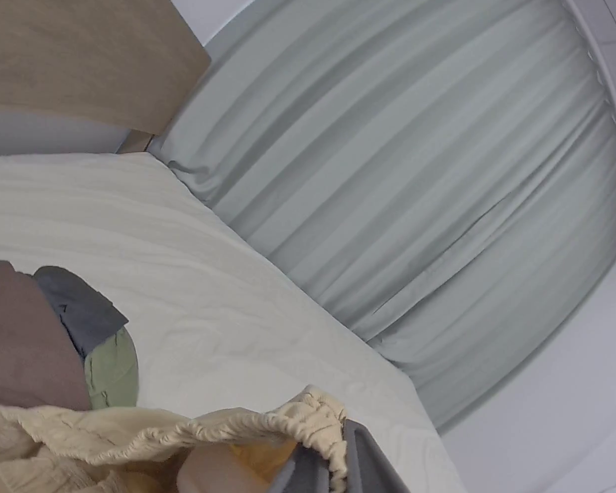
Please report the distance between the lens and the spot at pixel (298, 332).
85.2 centimeters from the camera.
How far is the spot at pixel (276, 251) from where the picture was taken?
128.2 centimeters, roughly.
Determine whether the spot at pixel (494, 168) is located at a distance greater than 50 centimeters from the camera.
Yes.
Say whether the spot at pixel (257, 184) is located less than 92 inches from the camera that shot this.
Yes.
